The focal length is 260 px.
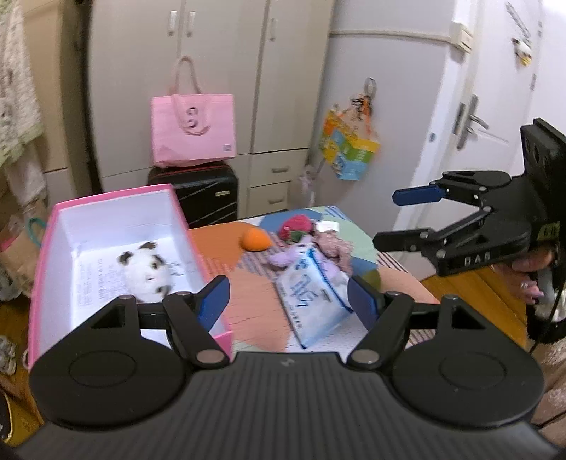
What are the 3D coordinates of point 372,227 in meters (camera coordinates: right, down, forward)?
(0.378, 0.043, 1.105)

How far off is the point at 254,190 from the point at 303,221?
3.065 feet

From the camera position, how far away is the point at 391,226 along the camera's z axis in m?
1.000

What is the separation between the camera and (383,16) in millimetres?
789

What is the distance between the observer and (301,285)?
1.164ft

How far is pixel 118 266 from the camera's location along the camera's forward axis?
0.367 meters

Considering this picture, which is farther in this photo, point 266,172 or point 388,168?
point 266,172

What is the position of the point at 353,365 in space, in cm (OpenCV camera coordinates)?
(1.7, 3.6, 5.6)

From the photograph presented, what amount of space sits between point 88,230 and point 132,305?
15.14 inches

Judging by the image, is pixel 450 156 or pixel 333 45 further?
pixel 333 45

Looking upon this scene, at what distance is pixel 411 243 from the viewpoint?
190 millimetres

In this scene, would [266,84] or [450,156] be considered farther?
[266,84]

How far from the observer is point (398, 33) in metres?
0.755

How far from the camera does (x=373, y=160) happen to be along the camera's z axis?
1.026 meters

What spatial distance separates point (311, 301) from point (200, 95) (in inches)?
34.44

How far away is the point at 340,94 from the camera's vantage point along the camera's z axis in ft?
3.712

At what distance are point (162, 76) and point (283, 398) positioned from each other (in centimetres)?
106.8
